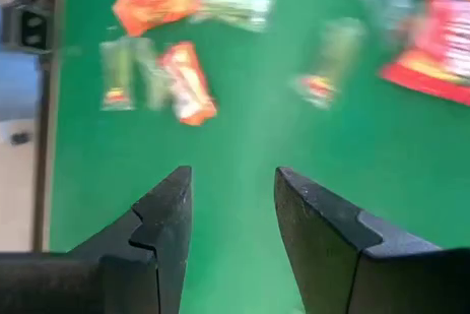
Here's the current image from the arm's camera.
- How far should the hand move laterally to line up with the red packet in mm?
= right by 172
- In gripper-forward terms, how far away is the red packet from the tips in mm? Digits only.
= 156
